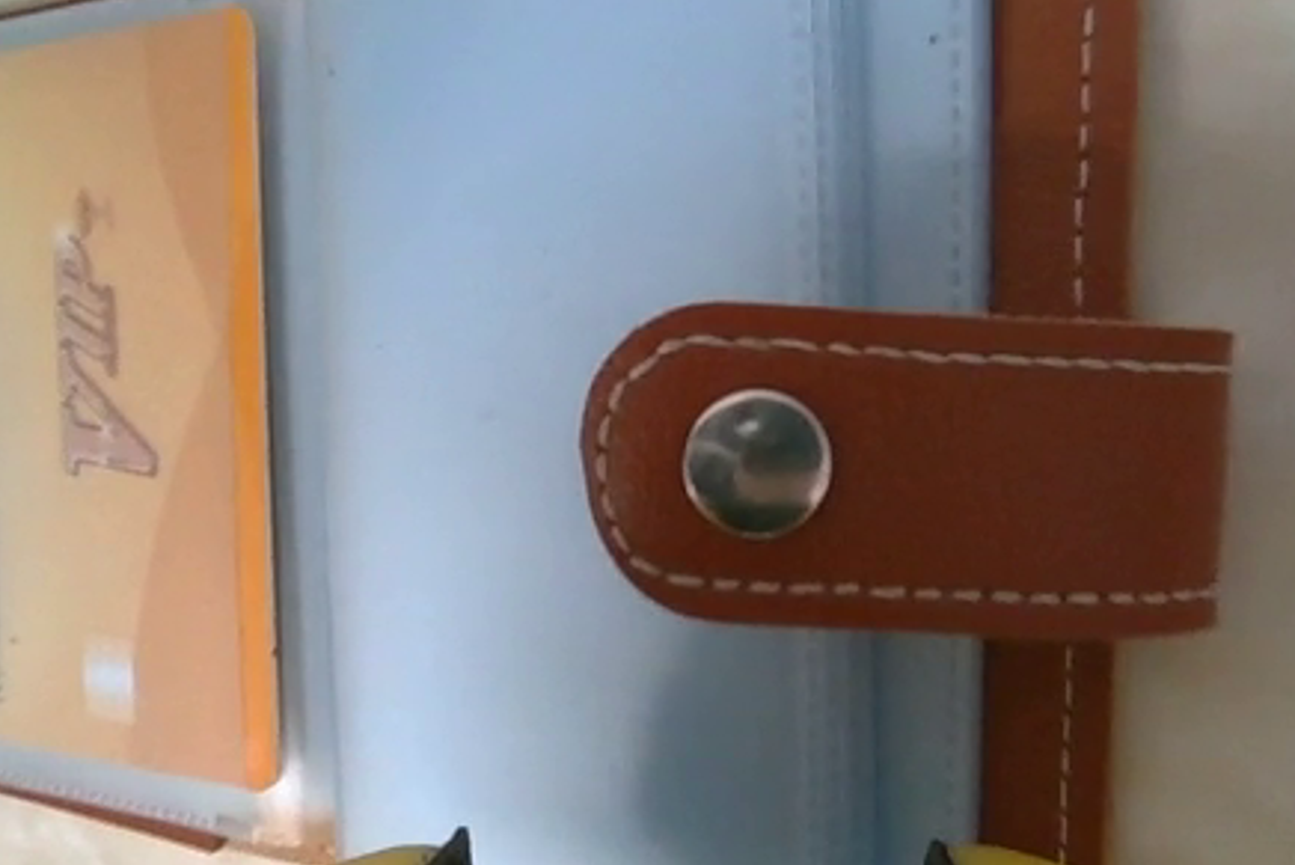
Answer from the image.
larger camera distance the snap stud at (752, 465) or the orange credit card at (108, 453): the orange credit card
